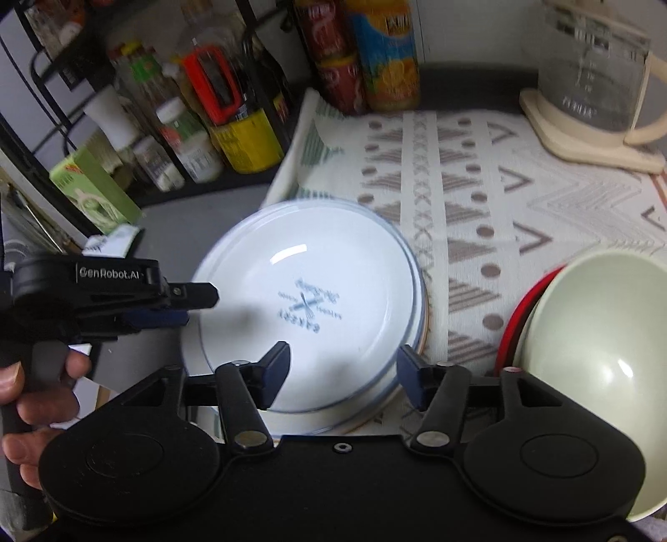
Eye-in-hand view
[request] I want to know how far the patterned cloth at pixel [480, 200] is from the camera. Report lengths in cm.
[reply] Its depth is about 29.7 centimetres.
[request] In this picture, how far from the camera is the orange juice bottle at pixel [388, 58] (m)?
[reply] Maybe 0.320 metres.
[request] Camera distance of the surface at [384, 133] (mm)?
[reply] The camera is 377 millimetres from the surface at [384, 133].
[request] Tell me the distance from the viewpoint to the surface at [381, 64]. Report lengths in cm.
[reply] Somewhere near 33.0 centimetres.
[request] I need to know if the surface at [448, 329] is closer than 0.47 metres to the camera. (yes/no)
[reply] Yes.
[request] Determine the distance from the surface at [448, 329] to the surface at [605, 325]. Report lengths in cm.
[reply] Approximately 12.8 centimetres.
